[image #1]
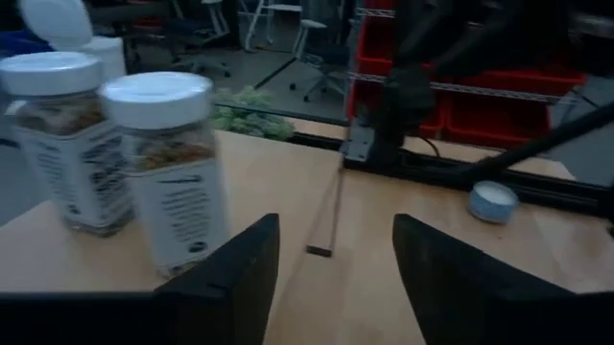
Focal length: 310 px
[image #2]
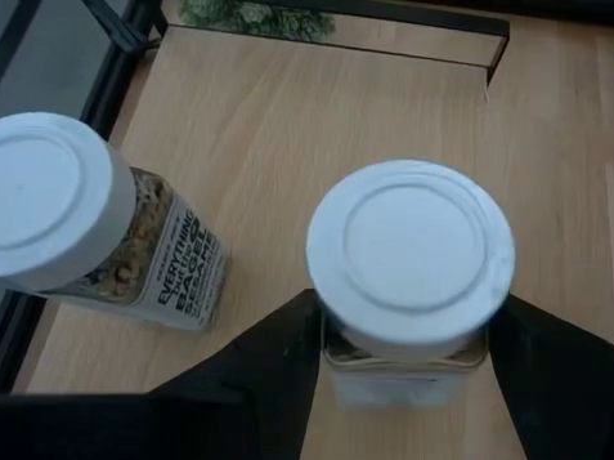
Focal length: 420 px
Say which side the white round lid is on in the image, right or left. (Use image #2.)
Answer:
right
